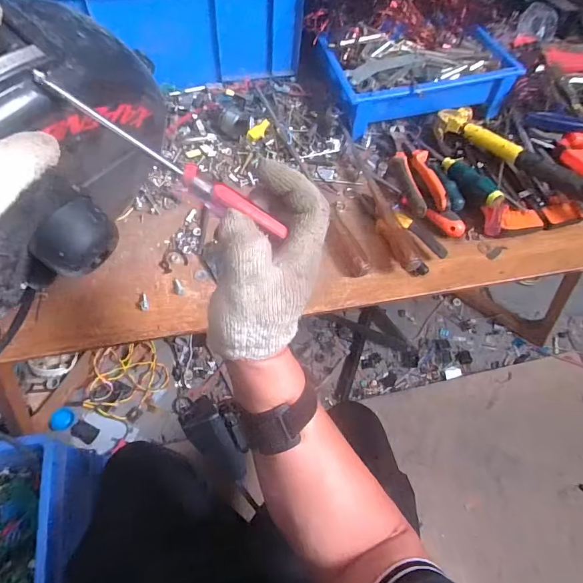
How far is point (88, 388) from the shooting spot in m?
1.170

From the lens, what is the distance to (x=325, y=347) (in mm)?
1321

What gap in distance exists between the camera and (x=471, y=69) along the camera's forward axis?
0.684 m

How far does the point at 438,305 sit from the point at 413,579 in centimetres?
124.6

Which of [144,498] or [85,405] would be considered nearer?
[144,498]

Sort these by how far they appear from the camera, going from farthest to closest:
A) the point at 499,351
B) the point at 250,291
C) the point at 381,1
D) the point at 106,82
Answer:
the point at 499,351 > the point at 381,1 > the point at 106,82 > the point at 250,291

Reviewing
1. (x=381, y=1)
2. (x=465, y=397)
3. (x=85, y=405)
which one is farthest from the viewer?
(x=465, y=397)

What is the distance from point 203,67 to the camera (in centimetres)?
71.0

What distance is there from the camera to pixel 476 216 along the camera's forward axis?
597mm

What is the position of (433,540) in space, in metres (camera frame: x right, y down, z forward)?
(0.393, 0.692, 1.139)

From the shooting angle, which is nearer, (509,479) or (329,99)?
(329,99)

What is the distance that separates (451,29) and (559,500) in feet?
3.982

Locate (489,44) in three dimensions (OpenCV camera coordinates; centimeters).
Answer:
(34.8, -43.3, 71.9)

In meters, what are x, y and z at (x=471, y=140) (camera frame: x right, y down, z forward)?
(0.296, -0.249, 0.675)

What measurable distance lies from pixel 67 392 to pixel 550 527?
1387 millimetres

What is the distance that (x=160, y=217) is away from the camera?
596mm

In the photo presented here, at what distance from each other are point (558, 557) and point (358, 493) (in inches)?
44.41

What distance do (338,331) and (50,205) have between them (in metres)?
1.101

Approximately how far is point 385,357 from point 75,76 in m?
1.216

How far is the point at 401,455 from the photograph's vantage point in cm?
121.5

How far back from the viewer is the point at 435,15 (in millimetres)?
740

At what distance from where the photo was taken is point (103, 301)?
0.527 meters

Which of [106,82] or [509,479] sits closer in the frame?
[106,82]
